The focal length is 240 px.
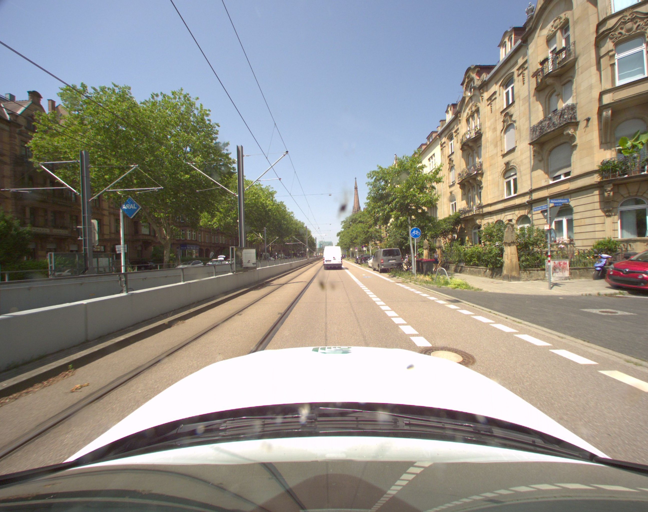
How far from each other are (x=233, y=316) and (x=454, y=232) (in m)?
28.9

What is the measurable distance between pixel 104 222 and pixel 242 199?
35473mm

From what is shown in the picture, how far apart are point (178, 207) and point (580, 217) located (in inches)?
1358

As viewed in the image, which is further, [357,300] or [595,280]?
[595,280]

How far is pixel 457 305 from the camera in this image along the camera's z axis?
730cm

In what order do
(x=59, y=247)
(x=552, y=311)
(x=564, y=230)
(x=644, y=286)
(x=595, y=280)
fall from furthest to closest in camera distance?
(x=59, y=247) > (x=564, y=230) > (x=595, y=280) > (x=644, y=286) > (x=552, y=311)

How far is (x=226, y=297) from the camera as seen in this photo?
354 inches

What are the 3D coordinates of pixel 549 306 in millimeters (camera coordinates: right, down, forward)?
(6291, 1452, 6890)

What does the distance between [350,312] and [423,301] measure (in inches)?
115

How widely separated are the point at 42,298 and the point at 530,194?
28.1m

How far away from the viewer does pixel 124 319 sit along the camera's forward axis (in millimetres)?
4978

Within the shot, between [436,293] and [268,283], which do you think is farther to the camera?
[268,283]

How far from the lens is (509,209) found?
19.4 metres

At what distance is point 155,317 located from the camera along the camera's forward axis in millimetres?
5867

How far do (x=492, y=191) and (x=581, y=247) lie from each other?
9227mm

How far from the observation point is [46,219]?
27255 millimetres

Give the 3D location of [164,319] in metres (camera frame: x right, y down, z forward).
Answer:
(-3.91, 1.53, 5.79)

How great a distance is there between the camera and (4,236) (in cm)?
1946

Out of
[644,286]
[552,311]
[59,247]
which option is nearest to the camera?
[552,311]

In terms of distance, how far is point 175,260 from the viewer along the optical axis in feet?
139

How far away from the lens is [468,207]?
23429 mm

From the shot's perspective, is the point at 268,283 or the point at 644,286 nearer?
the point at 644,286

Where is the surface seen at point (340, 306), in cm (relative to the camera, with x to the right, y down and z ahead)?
(36, 156, 741)
